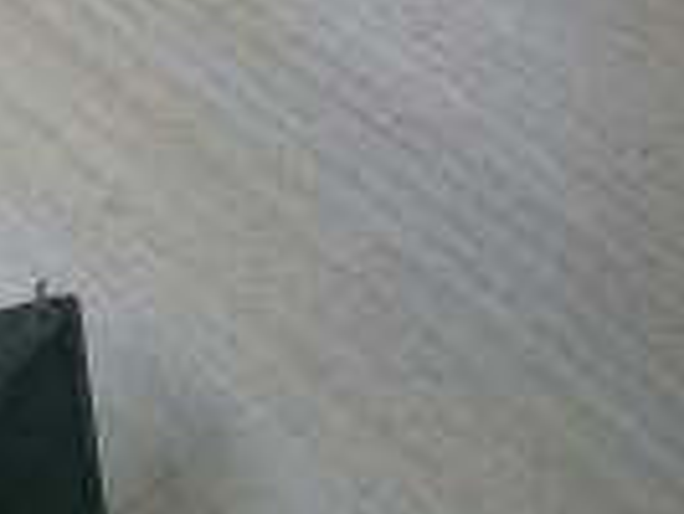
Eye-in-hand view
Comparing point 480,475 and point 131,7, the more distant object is point 131,7.
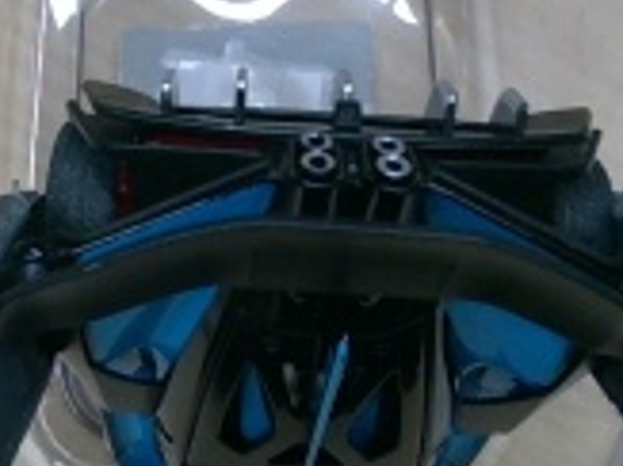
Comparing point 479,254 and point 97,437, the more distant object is point 97,437.
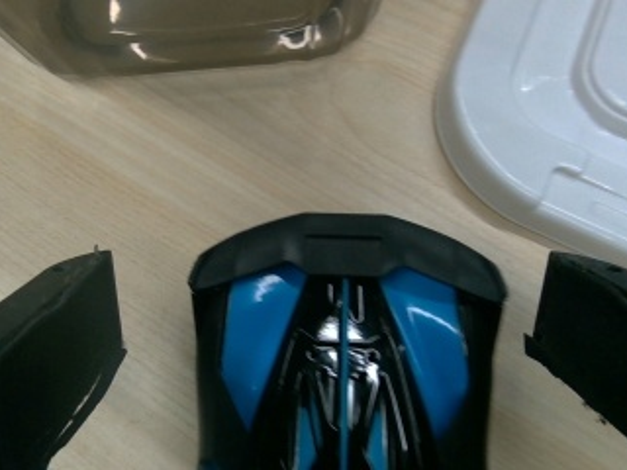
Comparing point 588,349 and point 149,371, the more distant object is point 149,371.
